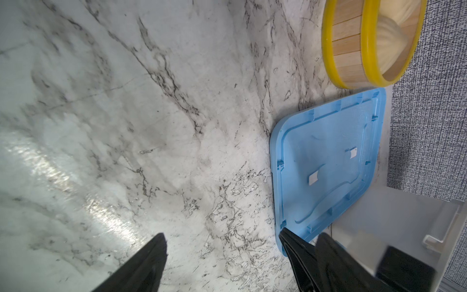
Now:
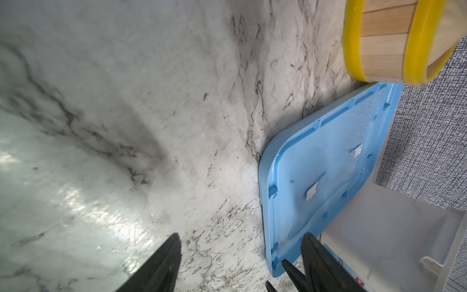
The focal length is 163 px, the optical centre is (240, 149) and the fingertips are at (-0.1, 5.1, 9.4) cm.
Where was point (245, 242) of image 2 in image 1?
[260, 207]
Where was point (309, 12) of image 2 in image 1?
[296, 40]
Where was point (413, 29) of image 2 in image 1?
[362, 47]
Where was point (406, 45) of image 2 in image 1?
[361, 58]
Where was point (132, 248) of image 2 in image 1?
[188, 178]
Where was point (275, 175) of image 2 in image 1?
[282, 151]
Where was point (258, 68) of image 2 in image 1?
[266, 72]
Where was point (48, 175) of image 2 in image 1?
[161, 116]
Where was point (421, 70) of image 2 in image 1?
[377, 73]
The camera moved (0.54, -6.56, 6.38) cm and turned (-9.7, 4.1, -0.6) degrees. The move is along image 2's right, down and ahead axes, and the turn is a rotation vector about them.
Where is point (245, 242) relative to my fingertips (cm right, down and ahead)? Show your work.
Same point in image 1: (260, 207)
Lens distortion: small
Without the rotation = (260, 207) rotated by (9.7, -4.1, 0.6) degrees = (247, 177)
Parallax in y = 177 - 242 = -65 px
Pixels from centre = 177 - 149 = 28 px
Depth = (focal length × move down - pixels from centre × move ahead) / parallax = (163 × (-6.56) - 28 × 6.38) / (-65) = (-1069.28 - 178.64) / (-65) = -1247.92 / (-65) = 19.2 cm
Right of the camera ≈ 0.5 cm
Down from the camera ≈ 10.1 cm
From the fingertips = (right, down, depth) - fingertips = (0.5, 10.1, 19.2) - (-0.1, 5.1, 9.4) = (0.6, 5.0, 9.8) cm
Would the fingertips close on that exact spot? no
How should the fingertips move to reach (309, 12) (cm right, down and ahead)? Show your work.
Same point in image 1: (296, 40)
Lens distortion: small, but non-square pixels can throw off triangulation
Depth by eye ≈ 13.0 cm
Right of the camera ≈ 5.5 cm
Down from the camera ≈ -10.3 cm
From the fingertips = (right, down, depth) - fingertips = (5.5, -10.3, 13.0) - (-0.1, 5.1, 9.4) = (5.6, -15.4, 3.6) cm
Would the fingertips close on that exact spot? no
